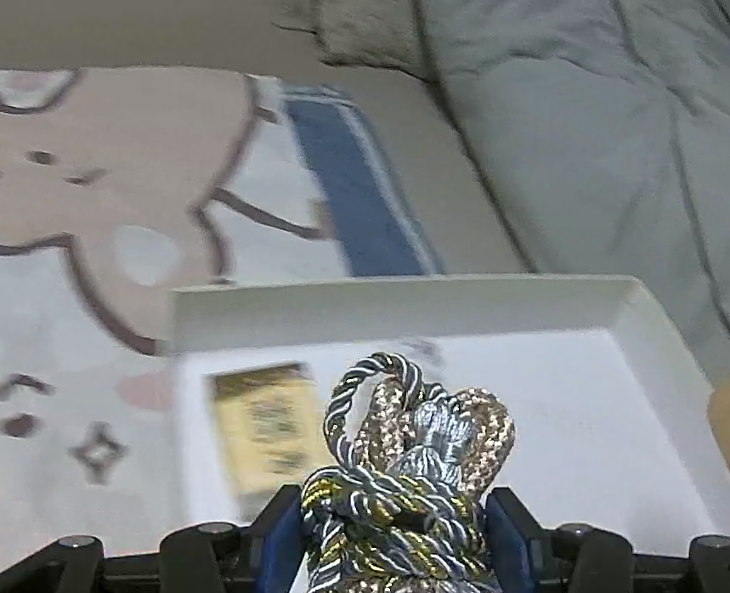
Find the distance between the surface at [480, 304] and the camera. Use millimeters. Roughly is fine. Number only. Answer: 403
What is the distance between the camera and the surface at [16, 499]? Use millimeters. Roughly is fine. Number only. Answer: 277
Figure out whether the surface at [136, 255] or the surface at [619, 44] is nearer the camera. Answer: surface at [136, 255]
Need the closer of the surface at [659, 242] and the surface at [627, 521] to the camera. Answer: surface at [627, 521]
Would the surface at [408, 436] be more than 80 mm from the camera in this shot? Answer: Yes.
